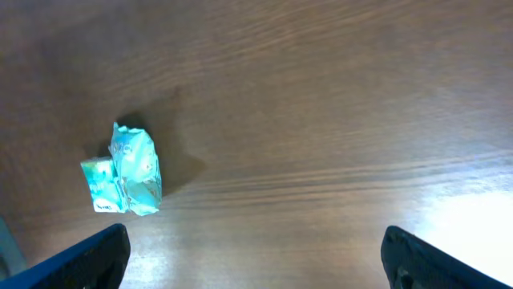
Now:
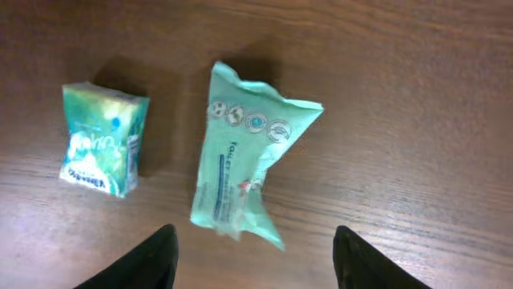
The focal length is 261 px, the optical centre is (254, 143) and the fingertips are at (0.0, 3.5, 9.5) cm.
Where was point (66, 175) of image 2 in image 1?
[96, 208]
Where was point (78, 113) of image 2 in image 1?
[89, 174]
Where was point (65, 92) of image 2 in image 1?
[82, 166]
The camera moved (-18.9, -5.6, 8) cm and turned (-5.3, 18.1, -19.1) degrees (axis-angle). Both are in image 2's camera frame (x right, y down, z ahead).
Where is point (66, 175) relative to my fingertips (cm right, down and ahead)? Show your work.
Same point in image 1: (96, 208)
Lens distortion: small
Without the rotation = (96, 208) rotated by (5.3, -18.1, 19.1) degrees = (-59, 111)
Disparity in x = -59 - 66 = -125 px
Pixels from centre = -59 - 254 = -313 px
Depth = (focal length × move right - pixels from centre × move ahead) / disparity = (261 × (-18.9) - (-313) × 8) / (-125) = (-4932.9 - (-2504)) / (-125) = -2428.9 / (-125) = 19.4 cm
Right of the camera ≈ -14.2 cm
Down from the camera ≈ 2.4 cm
From the fingertips = (right, down, depth) - fingertips = (-14.2, 2.4, 19.4) - (0.0, 3.5, 9.5) = (-14.2, -1.1, 9.9) cm
If I closed now, would that point be between the fingertips? no
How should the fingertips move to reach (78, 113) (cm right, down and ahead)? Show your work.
Same point in image 1: (89, 174)
Lens distortion: small
Without the rotation = (89, 174) rotated by (5.3, -18.1, 19.1) degrees = (-58, 65)
Disparity in x = -58 - 78 = -136 px
Pixels from centre = -58 - 254 = -312 px
Depth = (focal length × move right - pixels from centre × move ahead) / disparity = (261 × (-18.9) - (-312) × 8) / (-136) = (-4932.9 - (-2496)) / (-136) = -2436.9 / (-136) = 17.9 cm
Right of the camera = (x - centre x) × depth / focal length = (78 - 254) × 17.9 / 261 = -12.1 cm
Down from the camera = (y - centre y) × depth / focal length = (113 - 143) × 17.9 / 261 = -2.1 cm
From the fingertips = (right, down, depth) - fingertips = (-12.1, -2.1, 17.9) - (0.0, 3.5, 9.5) = (-12.1, -5.6, 8.4) cm
If I closed now, would that point be between the fingertips? no
